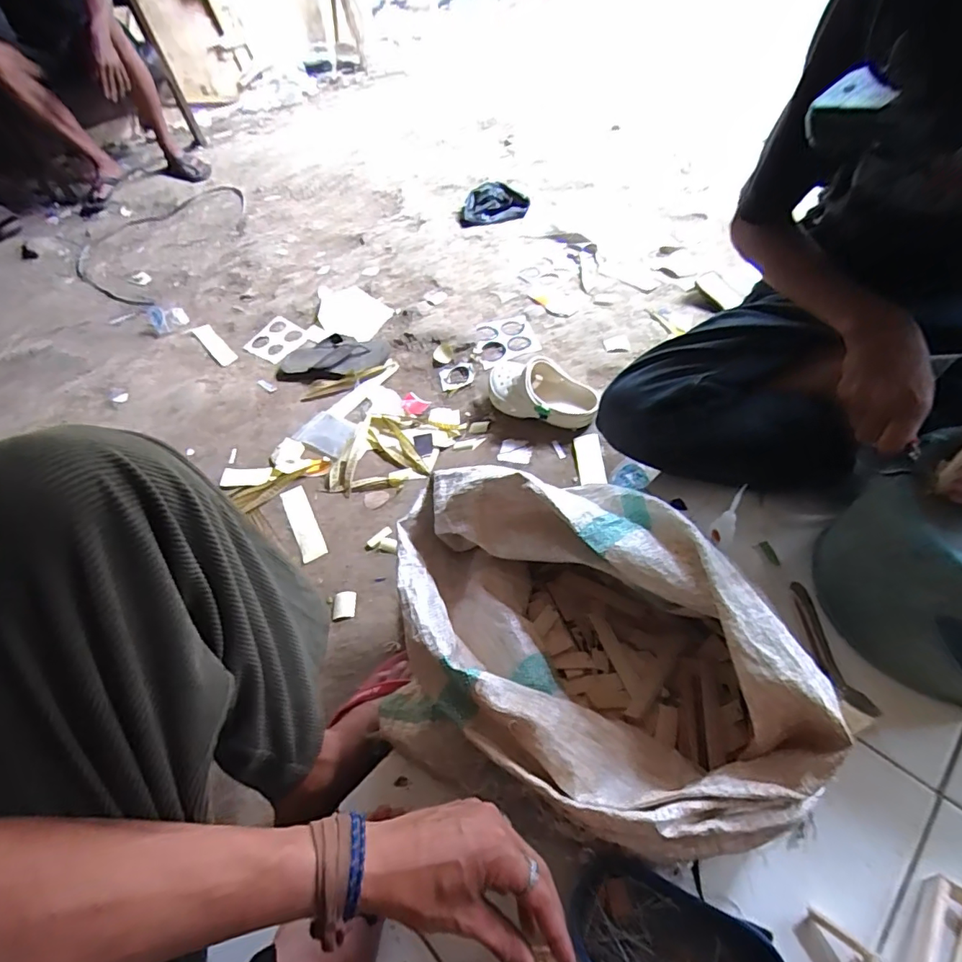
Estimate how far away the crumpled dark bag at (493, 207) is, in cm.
152.1
